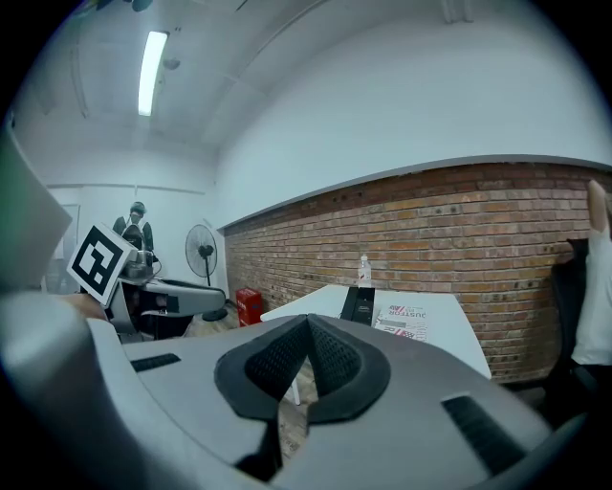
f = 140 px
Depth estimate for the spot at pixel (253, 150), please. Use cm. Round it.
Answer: 152 cm
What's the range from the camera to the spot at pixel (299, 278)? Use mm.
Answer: 1273 mm
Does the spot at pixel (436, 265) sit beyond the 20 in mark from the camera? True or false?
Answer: true
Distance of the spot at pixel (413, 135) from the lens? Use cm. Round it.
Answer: 54 cm
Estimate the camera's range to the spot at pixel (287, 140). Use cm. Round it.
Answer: 113 cm
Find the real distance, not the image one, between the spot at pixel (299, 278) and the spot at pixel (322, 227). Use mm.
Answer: 502 mm
